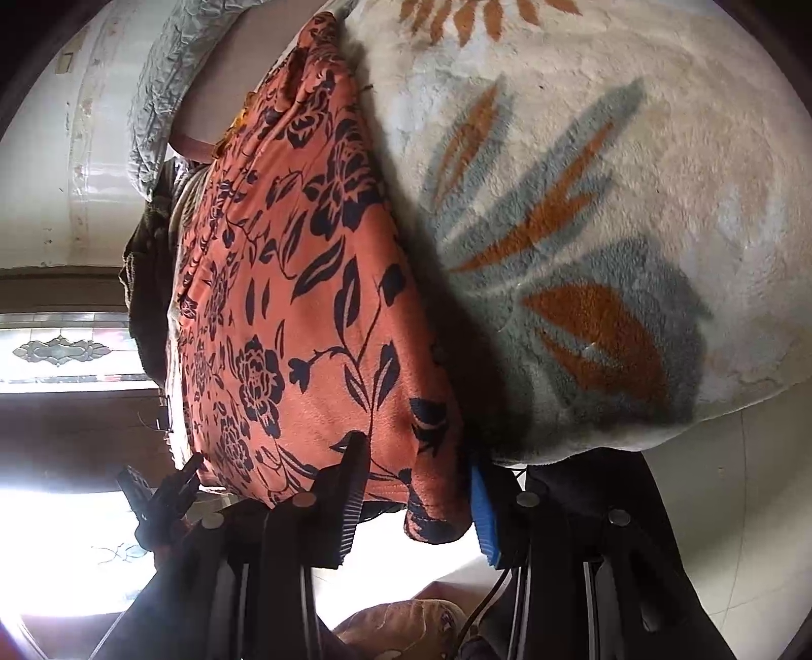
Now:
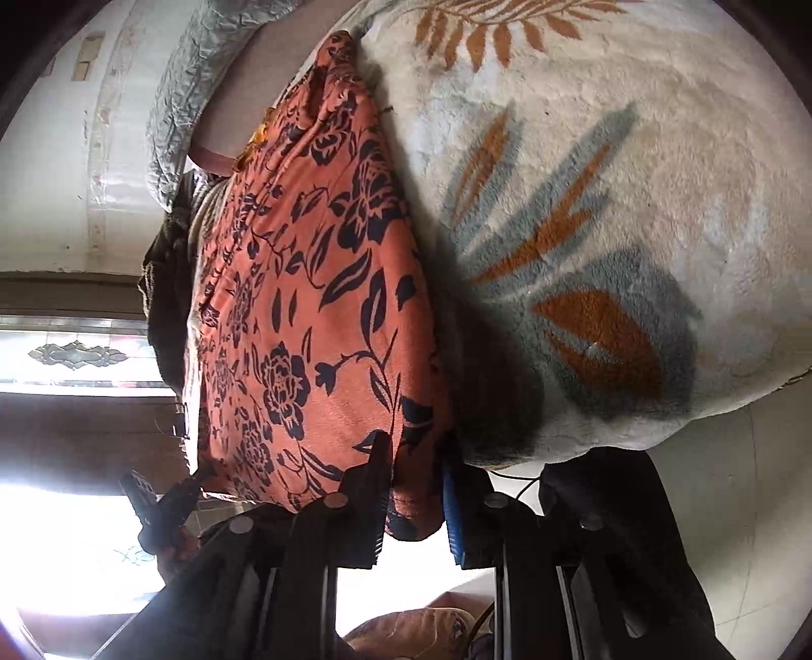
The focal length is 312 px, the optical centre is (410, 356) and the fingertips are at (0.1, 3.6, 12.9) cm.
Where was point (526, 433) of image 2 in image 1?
[511, 435]
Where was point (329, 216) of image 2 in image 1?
[302, 201]
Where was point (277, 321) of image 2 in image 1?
[251, 313]
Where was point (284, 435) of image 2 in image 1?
[261, 432]
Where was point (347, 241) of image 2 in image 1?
[320, 227]
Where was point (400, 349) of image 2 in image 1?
[377, 344]
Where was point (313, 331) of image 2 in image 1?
[286, 324]
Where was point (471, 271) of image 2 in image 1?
[453, 260]
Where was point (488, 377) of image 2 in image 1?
[472, 377]
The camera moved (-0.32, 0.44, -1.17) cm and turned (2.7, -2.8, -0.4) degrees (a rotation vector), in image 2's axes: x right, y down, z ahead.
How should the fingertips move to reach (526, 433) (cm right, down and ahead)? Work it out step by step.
Match in image 1: (511, 435)
Lens distortion: small
Without the rotation = (511, 435) rotated by (-2.7, 2.8, 0.4) degrees = (529, 453)
Disparity in y = 453 − 433 = 20 px
Pixels from centre = 453 − 356 = 97 px
Depth = (focal length × move down − pixels from centre × move ahead) ÷ disparity = (312 × 0.44 − 97 × (-1.17)) ÷ 20 = (137.28 − (-113.49)) ÷ 20 = 250.77 ÷ 20 = 12.5 cm
Right of the camera ≈ 4.9 cm
Down from the camera ≈ 3.3 cm
From the fingertips = (right, down, depth) − fingertips = (4.9, 3.3, 12.5) − (0.1, 3.6, 12.9) = (4.8, -0.3, -0.4) cm
Would closing now pinch that exact spot? maybe
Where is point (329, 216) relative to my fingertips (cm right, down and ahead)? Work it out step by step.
Match in image 1: (302, 201)
Lens distortion: too large to triangulate
Estimated depth ≈ 17.0 cm
Right of the camera ≈ -4.9 cm
Down from the camera ≈ -8.5 cm
From the fingertips = (right, down, depth) − fingertips = (-4.9, -8.5, 17.0) − (0.1, 3.6, 12.9) = (-5.0, -12.1, 4.1) cm
Would closing now pinch that exact spot? no
